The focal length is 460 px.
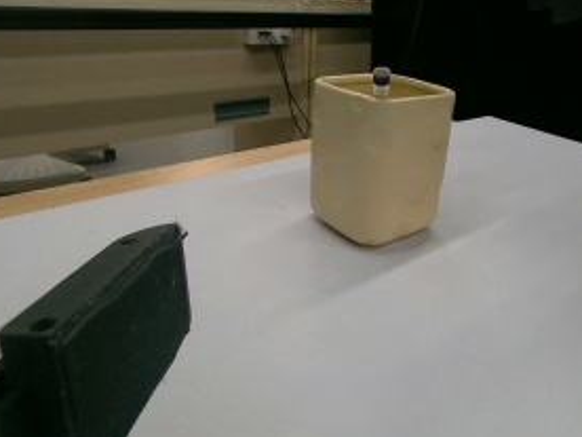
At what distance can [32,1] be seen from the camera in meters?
1.17

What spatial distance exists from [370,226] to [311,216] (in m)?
0.07

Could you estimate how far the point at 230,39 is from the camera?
1.49 metres

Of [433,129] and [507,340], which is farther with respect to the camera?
[433,129]

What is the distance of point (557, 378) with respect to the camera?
8.47 inches

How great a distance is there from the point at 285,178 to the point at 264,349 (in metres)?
0.23

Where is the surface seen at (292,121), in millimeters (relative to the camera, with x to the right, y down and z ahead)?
(9, -363, 1722)

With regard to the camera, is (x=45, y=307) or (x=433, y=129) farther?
(x=433, y=129)

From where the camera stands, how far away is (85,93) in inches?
52.57

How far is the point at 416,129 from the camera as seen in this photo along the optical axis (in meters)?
0.29

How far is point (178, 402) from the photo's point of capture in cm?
21.2

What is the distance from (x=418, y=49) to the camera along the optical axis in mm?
1376

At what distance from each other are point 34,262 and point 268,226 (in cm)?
15.4

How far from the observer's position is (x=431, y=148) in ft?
1.01

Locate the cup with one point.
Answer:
(382,159)

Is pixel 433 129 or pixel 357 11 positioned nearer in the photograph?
pixel 433 129

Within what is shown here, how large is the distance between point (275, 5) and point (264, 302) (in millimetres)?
1229

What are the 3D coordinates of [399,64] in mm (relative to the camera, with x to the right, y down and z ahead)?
(359, -509, 1473)
